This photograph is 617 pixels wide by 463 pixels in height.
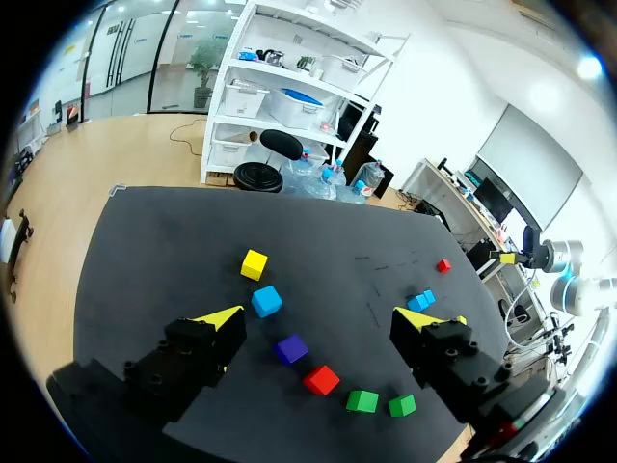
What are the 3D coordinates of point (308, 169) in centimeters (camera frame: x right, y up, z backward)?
(-6.0, 45.6, -133.8)

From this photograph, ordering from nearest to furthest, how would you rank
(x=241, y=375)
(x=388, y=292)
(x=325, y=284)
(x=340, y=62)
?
(x=241, y=375) < (x=325, y=284) < (x=388, y=292) < (x=340, y=62)

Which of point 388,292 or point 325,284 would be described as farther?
point 388,292

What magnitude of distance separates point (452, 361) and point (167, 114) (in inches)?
133.08

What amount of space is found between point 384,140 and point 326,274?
2.26m

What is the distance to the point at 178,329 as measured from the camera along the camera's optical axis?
0.06m

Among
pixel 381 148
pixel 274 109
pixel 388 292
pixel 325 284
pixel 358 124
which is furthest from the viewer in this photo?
pixel 381 148

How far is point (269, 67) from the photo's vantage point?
0.91 m

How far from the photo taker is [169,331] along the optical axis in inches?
2.39

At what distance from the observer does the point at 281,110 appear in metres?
1.23

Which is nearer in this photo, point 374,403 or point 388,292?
point 374,403

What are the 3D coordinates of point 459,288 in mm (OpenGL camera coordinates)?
(461, -172, -528)

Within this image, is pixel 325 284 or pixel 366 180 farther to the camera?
pixel 366 180

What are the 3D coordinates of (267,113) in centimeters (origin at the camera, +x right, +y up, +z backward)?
(-39.1, 95.7, -134.4)

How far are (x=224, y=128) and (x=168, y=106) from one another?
2021mm

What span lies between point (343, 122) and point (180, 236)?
1.85m

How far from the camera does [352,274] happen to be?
1.259 ft

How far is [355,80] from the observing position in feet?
3.73

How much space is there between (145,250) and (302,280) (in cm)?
26.5

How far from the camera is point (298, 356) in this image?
214 mm

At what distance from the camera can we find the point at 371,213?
57.8 cm

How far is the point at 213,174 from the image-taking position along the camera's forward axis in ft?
4.79

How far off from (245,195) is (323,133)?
1.30 meters
